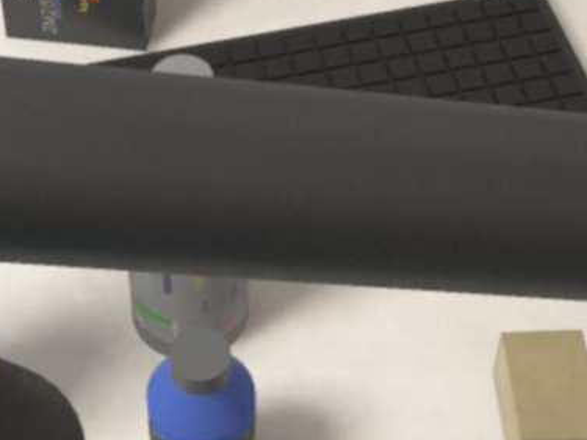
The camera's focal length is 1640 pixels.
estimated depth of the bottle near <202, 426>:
79.6 centimetres
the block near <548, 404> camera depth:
86.2 centimetres
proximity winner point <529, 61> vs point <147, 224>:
point <147, 224>
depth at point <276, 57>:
104.6 centimetres
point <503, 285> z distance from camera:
36.0 centimetres
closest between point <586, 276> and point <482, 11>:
point <586, 276>
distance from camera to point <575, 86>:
103.3 centimetres
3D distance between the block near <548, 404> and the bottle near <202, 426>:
18.6 centimetres
